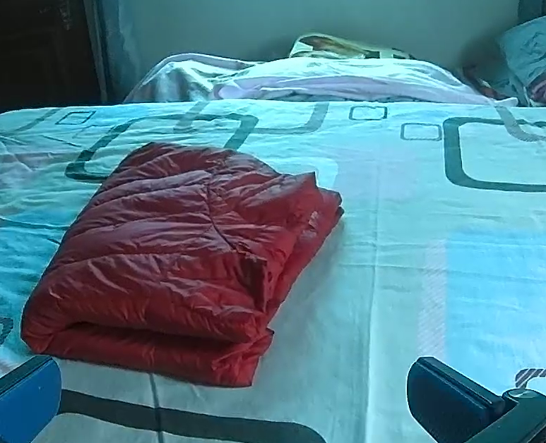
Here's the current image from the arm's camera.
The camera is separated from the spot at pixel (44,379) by 0.120 metres.
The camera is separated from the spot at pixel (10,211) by 0.559 metres.
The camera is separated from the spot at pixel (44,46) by 2.205 metres.
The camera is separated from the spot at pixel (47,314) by 0.341 metres.
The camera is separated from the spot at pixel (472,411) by 0.103 metres.
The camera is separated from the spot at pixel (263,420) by 0.292 metres.
